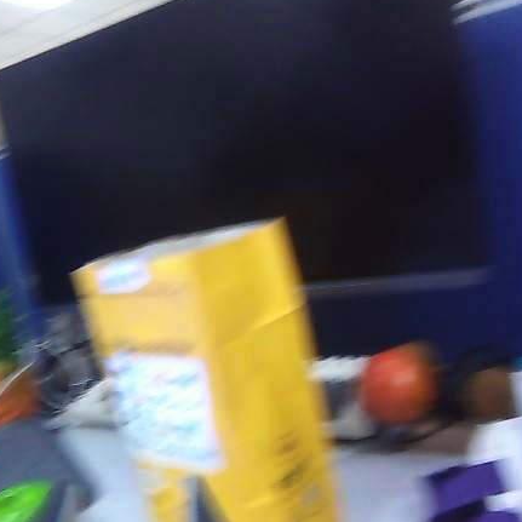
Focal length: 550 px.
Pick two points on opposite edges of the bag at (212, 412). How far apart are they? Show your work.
Real size ~ 16.7 cm
Opposite edges: (125, 434), (315, 387)
Size in the image = sqrt((315 - 125)**2 + (434 - 387)**2) = 196 px
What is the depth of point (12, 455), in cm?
72.6
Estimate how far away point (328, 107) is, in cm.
58.0
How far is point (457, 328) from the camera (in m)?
0.704
